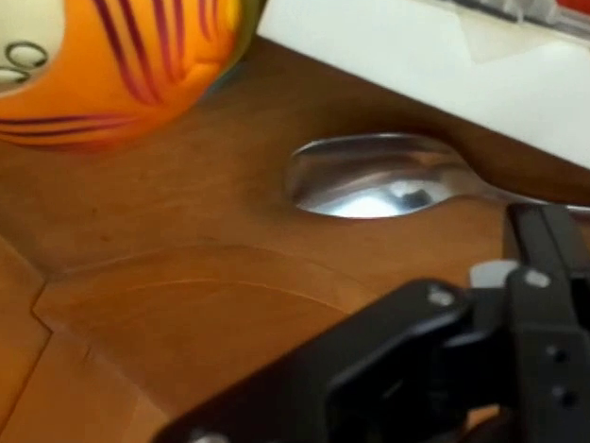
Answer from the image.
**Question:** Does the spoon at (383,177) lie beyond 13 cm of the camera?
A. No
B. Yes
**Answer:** B.

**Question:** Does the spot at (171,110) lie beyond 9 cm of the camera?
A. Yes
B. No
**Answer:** A.

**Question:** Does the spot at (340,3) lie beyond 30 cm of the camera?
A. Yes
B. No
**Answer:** B.

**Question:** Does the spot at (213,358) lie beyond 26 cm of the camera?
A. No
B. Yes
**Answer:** B.

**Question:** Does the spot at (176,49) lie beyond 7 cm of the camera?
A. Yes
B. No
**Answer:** A.

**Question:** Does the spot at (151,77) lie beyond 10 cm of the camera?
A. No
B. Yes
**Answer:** B.

